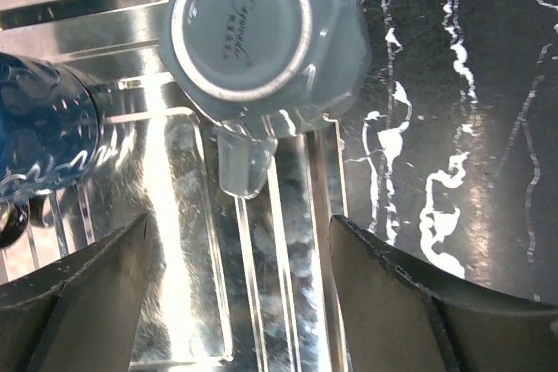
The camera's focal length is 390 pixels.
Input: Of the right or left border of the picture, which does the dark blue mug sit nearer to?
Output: Left.
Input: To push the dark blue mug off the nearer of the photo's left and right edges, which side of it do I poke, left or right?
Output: Right.
